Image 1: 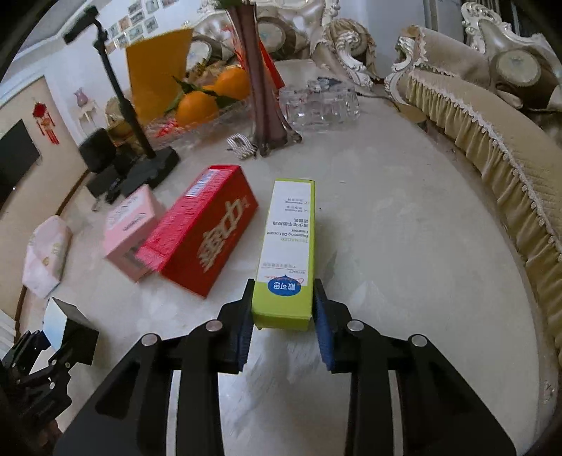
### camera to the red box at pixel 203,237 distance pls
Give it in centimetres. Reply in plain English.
I'd estimate 14.5 cm.

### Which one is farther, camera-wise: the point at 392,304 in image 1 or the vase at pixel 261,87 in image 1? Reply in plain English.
Looks like the vase at pixel 261,87 in image 1.

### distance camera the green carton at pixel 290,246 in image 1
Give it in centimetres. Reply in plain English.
The camera is 11.6 cm from the green carton at pixel 290,246 in image 1.

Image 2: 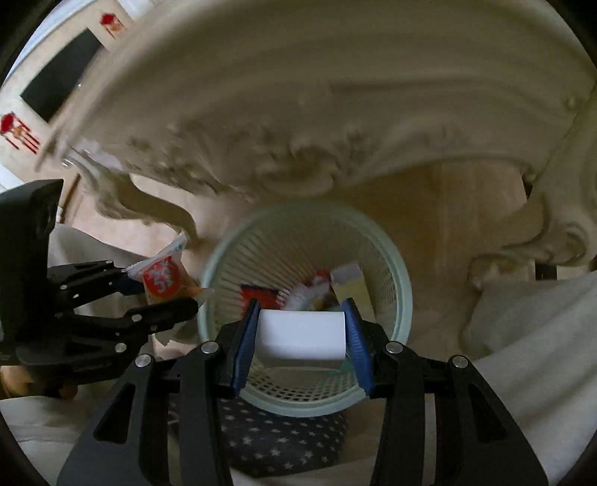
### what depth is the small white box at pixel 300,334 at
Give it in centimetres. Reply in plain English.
10.1 cm, roughly.

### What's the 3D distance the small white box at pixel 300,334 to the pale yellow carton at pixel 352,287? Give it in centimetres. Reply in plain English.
About 23.2 cm apart.

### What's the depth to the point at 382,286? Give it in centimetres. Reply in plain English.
It's roughly 25.8 cm from the lens.

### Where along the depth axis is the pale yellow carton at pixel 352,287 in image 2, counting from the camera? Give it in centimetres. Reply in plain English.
The camera is 32.0 cm from the pale yellow carton at pixel 352,287 in image 2.

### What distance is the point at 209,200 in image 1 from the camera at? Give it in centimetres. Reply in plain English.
The point at 209,200 in image 1 sits about 14.7 cm away.

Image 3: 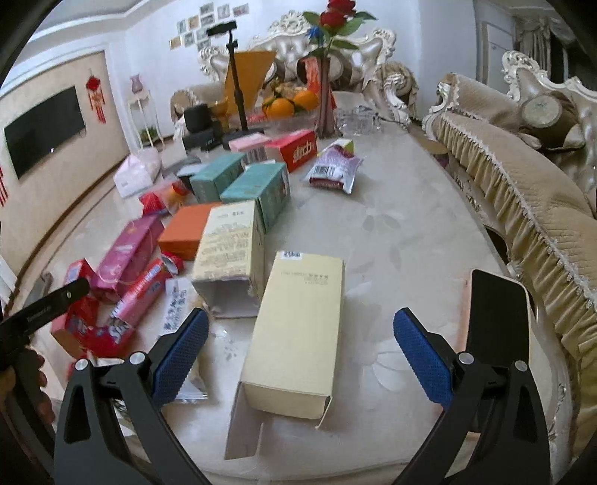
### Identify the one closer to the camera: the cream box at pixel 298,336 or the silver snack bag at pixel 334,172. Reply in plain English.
Should be the cream box.

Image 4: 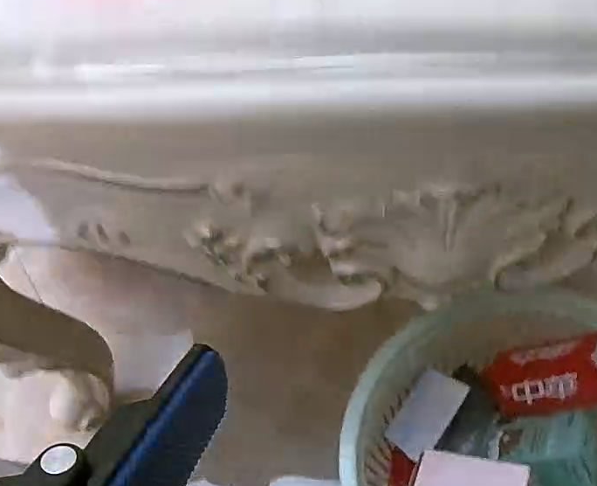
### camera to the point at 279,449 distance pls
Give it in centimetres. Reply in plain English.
Maybe 55.0 cm.

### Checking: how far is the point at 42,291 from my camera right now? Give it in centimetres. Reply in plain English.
Its depth is about 68.2 cm.

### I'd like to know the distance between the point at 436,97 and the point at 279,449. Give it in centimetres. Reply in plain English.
It comes to 48.7 cm.

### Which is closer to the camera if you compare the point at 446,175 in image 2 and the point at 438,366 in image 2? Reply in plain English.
The point at 438,366 in image 2.

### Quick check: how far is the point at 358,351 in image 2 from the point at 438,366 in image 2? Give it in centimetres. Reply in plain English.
~3.4 cm

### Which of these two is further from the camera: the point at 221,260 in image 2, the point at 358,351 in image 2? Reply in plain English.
I'd go with the point at 221,260 in image 2.

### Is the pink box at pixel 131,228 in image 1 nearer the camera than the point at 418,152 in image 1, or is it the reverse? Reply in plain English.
The pink box at pixel 131,228 in image 1 is closer.

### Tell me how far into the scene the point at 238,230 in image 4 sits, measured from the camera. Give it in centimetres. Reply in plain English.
26.7 cm, roughly.

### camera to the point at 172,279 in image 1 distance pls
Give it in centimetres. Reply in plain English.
About 12.5 cm from the camera.

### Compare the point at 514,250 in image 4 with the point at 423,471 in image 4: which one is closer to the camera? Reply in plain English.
The closer one is the point at 514,250 in image 4.

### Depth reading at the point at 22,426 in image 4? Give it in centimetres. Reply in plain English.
58.5 cm or so.

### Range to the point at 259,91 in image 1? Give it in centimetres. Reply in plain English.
Depth: 21.9 cm.

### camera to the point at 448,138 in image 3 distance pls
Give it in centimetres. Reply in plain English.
Around 86.9 cm.

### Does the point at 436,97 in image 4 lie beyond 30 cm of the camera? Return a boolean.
False

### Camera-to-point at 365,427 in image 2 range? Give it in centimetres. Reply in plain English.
Depth: 32.6 cm.

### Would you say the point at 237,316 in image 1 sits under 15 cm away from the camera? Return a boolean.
True

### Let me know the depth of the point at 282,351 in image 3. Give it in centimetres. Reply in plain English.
Close to 10.5 cm.

